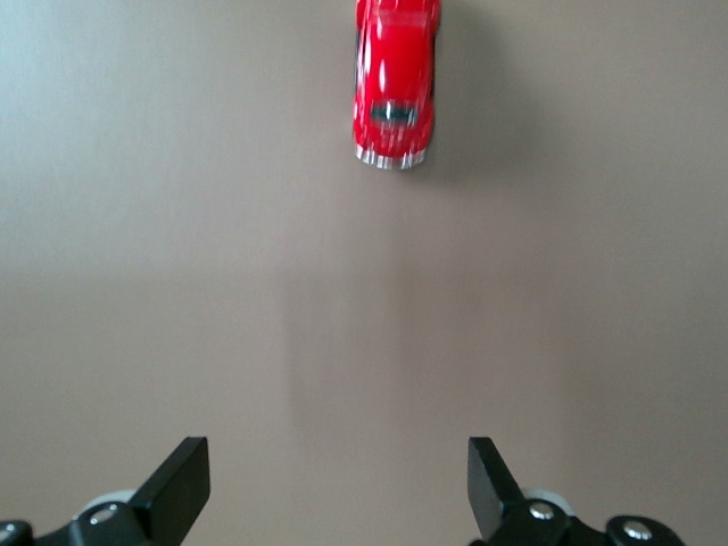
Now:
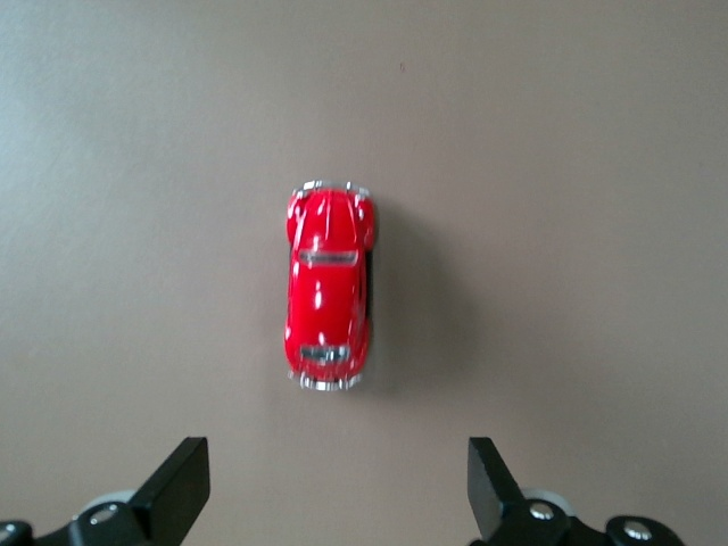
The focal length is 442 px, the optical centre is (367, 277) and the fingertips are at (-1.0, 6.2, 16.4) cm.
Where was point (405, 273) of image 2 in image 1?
[467, 62]
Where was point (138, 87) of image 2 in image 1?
out of view
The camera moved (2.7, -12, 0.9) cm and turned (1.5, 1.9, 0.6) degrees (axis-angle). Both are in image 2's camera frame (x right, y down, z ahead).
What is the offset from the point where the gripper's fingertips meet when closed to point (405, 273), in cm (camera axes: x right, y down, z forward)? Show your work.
Same point in image 1: (467, 62)
Lens distortion: small
Without the rotation = (467, 62) rotated by (-1.5, -1.9, -0.6) degrees = (448, 77)
Shift in y = 77 − 273 = -196 px
Pixels from centre = 77 − 277 = -200 px
Depth = (focal length × move down − pixels from centre × move ahead) ÷ shift = (442 × (-12) − (-200) × 0.9) ÷ (-196) = (-5304 − (-180)) ÷ (-196) = -5124 ÷ (-196) = 26.1 cm
Right of the camera = (x − centre x) × depth ÷ focal length = (405 − 367) × 26.1 ÷ 442 = 2.2 cm
Down from the camera = (y − centre y) × depth ÷ focal length = (273 − 277) × 26.1 ÷ 442 = -0.2 cm
From the fingertips = (right, down, depth) − fingertips = (2.2, -0.2, 26.1) − (-1.0, 6.2, 16.4) = (3.2, -6.4, 9.7) cm
If I closed now, would that point be between the fingertips? no
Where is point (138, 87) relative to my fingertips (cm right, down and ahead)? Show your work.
Same point in image 1: out of view, so can't triangulate
Estimated depth ≈ 24.4 cm
Right of the camera ≈ -12.8 cm
Down from the camera ≈ -10.7 cm
From the fingertips = (right, down, depth) − fingertips = (-12.8, -10.7, 24.4) − (-1.0, 6.2, 16.4) = (-11.8, -16.9, 8.0) cm
If I closed now, would that point be between the fingertips? no
